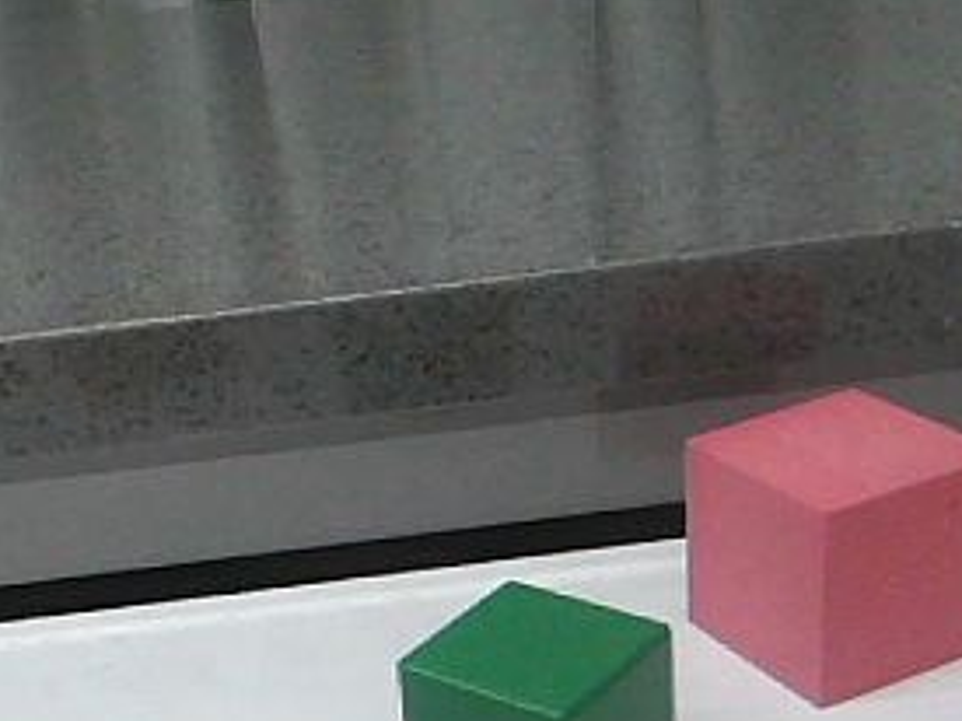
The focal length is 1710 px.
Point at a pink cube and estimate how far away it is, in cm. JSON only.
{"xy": [844, 516], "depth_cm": 44.0}
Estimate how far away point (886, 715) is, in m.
0.457
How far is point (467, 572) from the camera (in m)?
0.551
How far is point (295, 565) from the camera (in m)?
0.565
